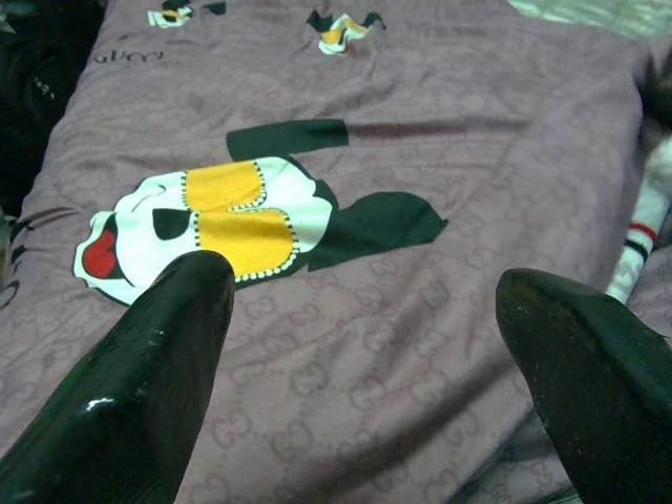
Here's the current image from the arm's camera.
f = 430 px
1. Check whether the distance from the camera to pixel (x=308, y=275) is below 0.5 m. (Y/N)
Y.
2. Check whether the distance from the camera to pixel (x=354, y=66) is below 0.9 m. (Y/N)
Y.
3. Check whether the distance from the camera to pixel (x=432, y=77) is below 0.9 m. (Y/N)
Y.
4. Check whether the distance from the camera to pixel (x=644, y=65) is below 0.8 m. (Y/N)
Y.
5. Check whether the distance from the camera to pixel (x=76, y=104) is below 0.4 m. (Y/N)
N.
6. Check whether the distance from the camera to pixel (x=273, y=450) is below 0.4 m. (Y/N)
Y.
